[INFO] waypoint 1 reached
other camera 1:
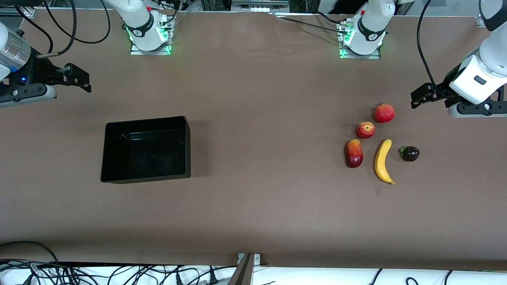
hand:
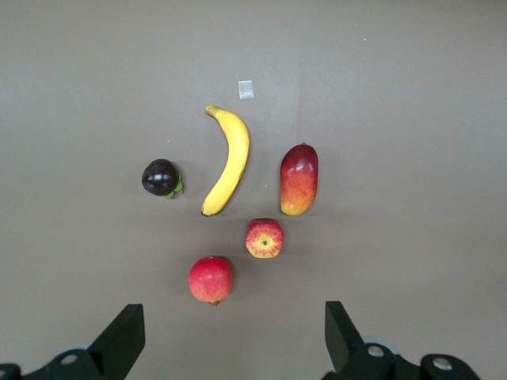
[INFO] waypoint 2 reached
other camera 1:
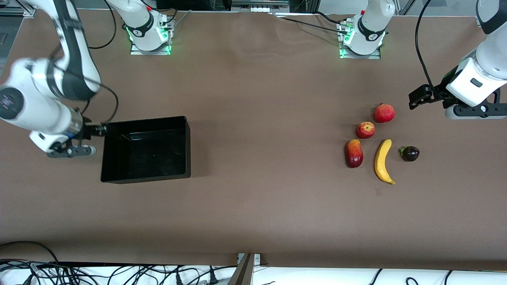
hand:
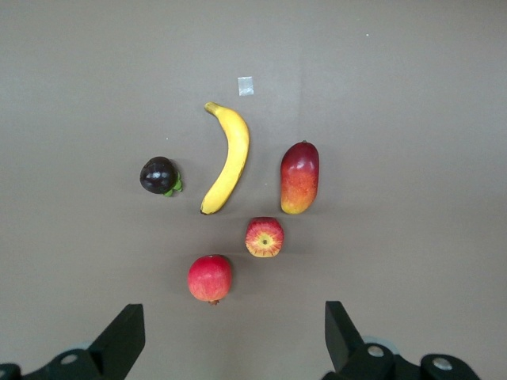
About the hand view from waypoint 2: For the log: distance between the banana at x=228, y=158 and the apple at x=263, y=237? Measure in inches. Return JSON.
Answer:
{"answer_in": 5.6}
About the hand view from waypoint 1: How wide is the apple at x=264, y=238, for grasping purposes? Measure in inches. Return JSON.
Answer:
{"answer_in": 2.5}
